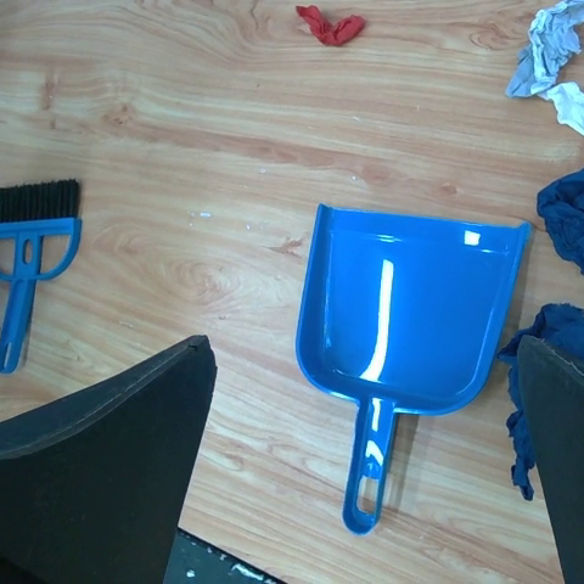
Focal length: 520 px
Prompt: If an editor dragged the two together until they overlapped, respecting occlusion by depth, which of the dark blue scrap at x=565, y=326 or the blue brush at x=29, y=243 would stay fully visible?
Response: the dark blue scrap

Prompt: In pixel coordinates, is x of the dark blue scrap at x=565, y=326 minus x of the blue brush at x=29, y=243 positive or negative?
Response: positive

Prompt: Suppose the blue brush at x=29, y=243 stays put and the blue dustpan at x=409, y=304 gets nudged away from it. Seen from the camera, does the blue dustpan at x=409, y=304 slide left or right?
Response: right

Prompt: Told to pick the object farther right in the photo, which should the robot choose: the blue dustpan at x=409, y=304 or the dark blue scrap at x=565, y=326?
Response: the dark blue scrap

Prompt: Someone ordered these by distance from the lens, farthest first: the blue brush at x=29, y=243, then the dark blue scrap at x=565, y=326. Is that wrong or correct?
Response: correct

